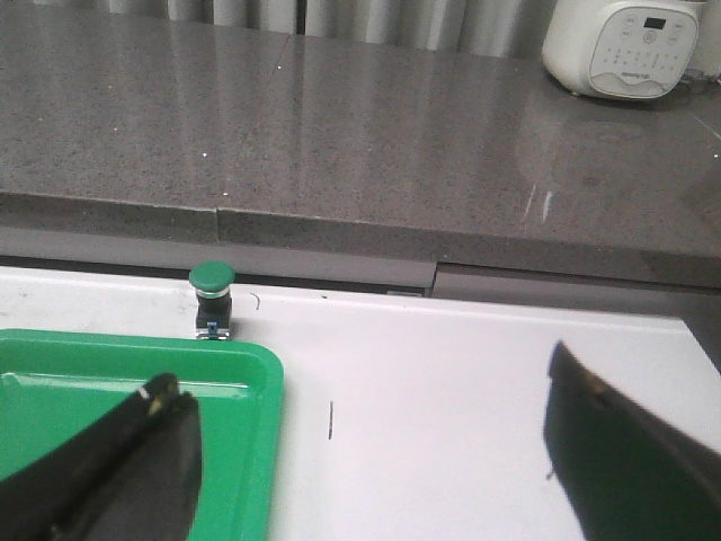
Q: What's the horizontal offset of the green button at [211, 276] from the tool tip in this view?
(A) left by 133 millimetres
(B) right by 133 millimetres
A: A
Q: What forward distance along the gripper's pointing direction separates the fingertips from the green button at [211, 276]?
(A) 757 millimetres
(B) 348 millimetres
(C) 74 millimetres
(D) 160 millimetres
A: B
